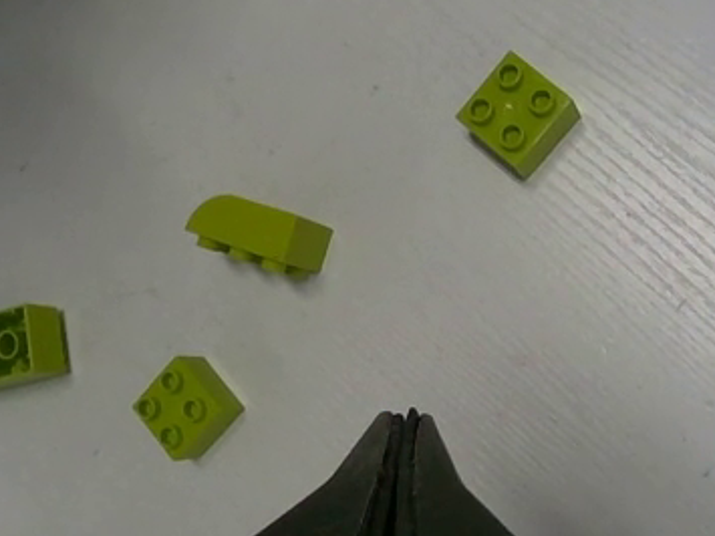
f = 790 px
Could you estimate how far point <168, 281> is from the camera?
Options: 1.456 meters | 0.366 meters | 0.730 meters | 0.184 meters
0.366 meters
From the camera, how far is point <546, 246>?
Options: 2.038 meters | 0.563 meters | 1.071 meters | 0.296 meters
0.296 meters
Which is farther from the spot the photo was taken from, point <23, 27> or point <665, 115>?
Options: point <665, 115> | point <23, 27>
point <23, 27>
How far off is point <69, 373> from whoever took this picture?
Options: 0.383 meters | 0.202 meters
0.383 meters
